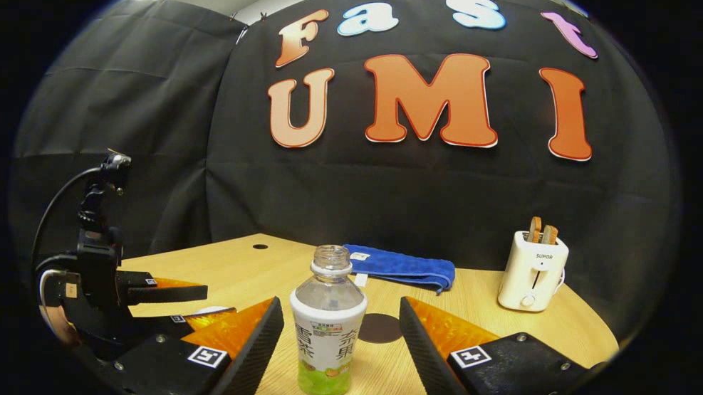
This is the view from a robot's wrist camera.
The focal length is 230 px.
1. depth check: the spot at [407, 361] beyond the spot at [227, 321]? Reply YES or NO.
YES
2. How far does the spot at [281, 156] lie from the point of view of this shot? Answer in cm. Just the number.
77.1
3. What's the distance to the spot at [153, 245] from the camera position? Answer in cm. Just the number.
74.4
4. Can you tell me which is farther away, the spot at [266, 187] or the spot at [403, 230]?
spot at [266, 187]
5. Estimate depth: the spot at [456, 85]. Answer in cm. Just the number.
50.6
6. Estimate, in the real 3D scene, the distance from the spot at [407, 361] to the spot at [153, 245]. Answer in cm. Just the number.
112.8
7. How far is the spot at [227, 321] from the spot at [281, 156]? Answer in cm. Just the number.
73.7
